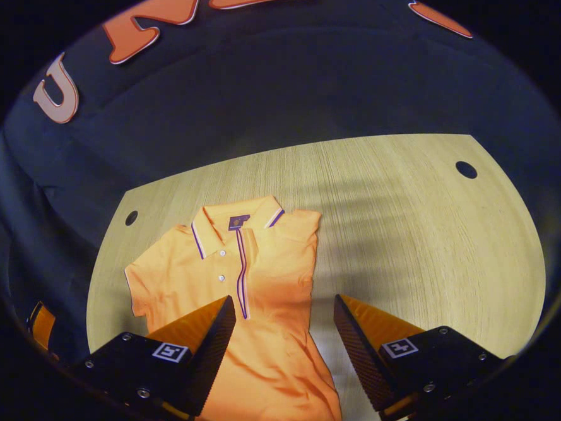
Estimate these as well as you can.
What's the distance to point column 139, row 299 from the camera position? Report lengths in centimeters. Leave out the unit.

28.4

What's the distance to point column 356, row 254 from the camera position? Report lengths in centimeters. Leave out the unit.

25.6

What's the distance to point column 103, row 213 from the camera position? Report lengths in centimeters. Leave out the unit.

53.5

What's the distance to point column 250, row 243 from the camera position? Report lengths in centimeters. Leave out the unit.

29.3

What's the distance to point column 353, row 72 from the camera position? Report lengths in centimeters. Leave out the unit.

24.4

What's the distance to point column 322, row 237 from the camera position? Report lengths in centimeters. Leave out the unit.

28.7

